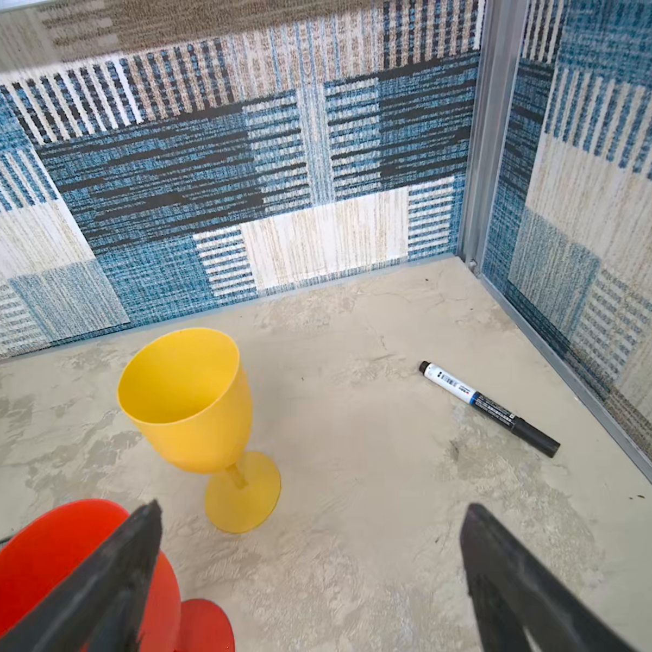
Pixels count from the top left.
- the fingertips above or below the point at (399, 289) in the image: below
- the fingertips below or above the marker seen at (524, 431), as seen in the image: below
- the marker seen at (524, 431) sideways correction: right 20 centimetres
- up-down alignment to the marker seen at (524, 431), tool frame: down 15 centimetres
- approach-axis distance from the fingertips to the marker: 21 centimetres
